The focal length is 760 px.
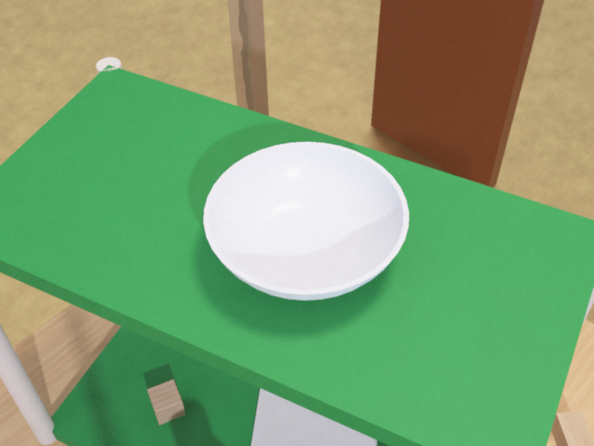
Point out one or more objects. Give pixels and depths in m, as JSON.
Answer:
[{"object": "cube", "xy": [166, 401], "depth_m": 0.671}]

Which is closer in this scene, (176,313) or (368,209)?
(176,313)

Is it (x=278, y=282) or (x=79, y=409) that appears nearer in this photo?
(x=278, y=282)

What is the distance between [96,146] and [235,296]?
16.6 centimetres

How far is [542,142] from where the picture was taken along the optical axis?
6.743 ft

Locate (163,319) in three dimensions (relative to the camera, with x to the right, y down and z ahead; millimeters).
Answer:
(-76, 55, 434)

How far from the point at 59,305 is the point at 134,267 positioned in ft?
4.41

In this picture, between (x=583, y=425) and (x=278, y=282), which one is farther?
(x=583, y=425)

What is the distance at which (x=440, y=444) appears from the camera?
382 millimetres

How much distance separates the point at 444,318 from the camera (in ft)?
1.42

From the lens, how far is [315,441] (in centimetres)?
66.8

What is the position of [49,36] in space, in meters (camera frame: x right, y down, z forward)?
(-0.787, -0.593, 2.413)

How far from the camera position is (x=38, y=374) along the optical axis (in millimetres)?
738

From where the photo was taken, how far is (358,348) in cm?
41.9

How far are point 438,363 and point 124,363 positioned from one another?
15.77 inches

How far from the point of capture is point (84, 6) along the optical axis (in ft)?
8.28

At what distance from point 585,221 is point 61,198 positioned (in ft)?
1.11

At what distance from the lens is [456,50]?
5.679 ft
